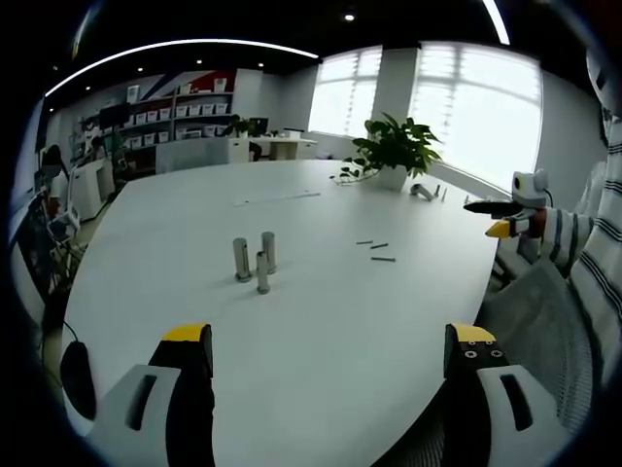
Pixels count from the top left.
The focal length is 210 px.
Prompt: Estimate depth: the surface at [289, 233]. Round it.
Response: ~43 cm

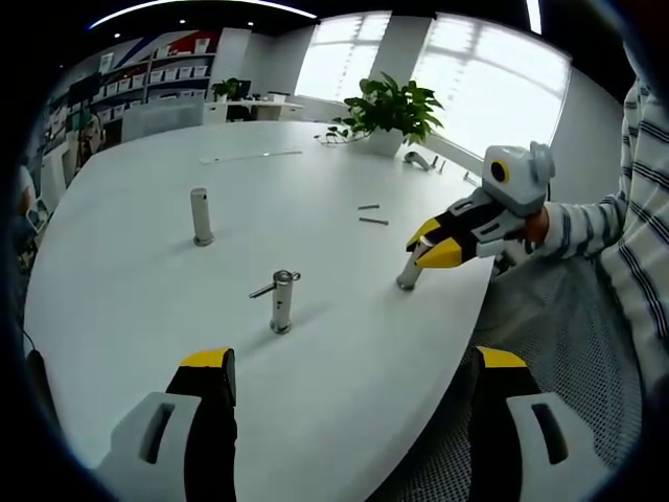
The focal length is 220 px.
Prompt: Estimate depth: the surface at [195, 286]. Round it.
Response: ~18 cm

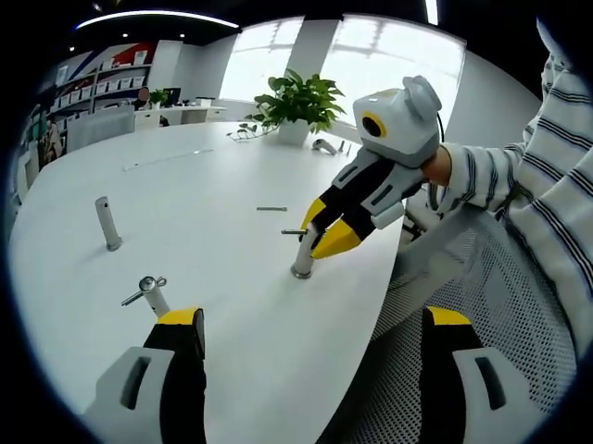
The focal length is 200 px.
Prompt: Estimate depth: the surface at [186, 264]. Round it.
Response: ~18 cm

